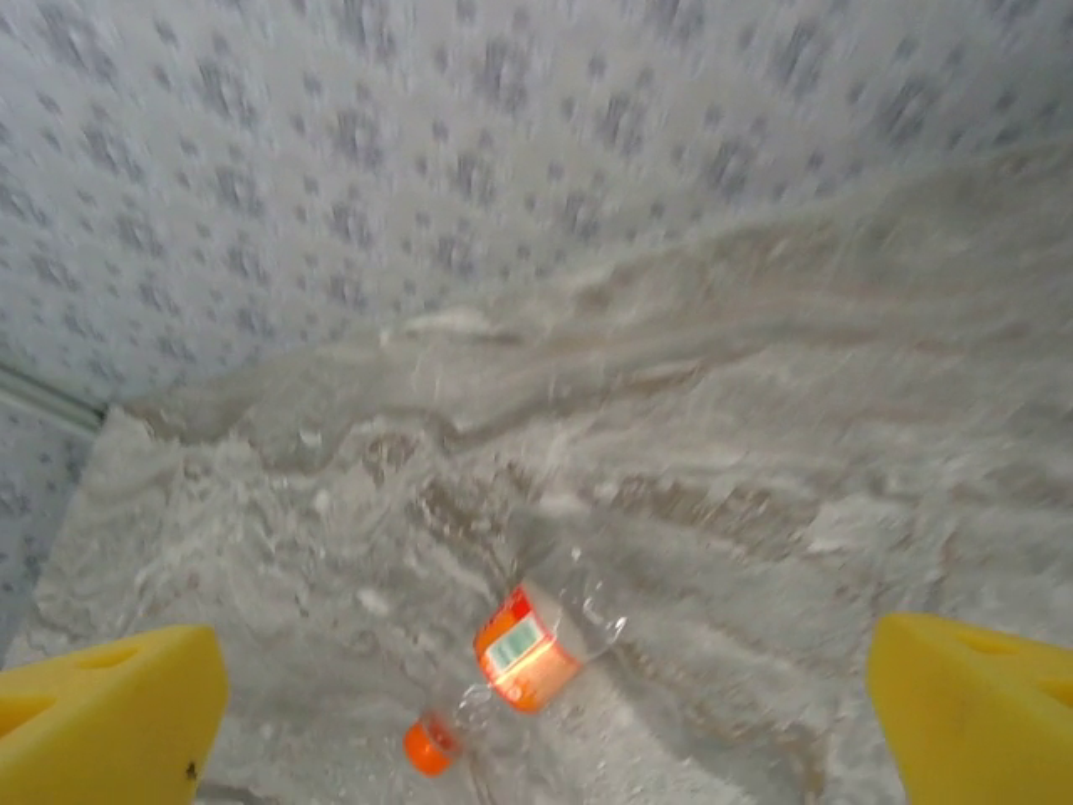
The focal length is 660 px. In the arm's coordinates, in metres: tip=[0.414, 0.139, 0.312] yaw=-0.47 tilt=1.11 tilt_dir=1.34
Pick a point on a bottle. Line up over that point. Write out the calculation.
Bottle: pixel (537, 646)
Going straight down, the gripper lands at: (813, 788)
Error right in the image ≈ -0.113 m
Error up in the image ≈ 0.067 m
Image right, in the arm's axes = (cos(yaw), sin(yaw)) = (cos(-0.47), sin(-0.47)) = (0.892, -0.453)
Image up, in the arm's axes = (-sin(yaw), cos(yaw)) = (0.453, 0.892)
Move = error right × image right + error up × image up = -0.113 × (0.892, -0.453) + 0.067 × (0.453, 0.892) = (-0.070, 0.111) m
Target = tip + move = (0.414, 0.139) + (-0.070, 0.111) = (0.344, 0.250) m
Length of the move = √((-0.070)² + 0.111²) = 0.131 m
Already lined up (within 0.02 m)? 0.131 ≥ 0.02, so no
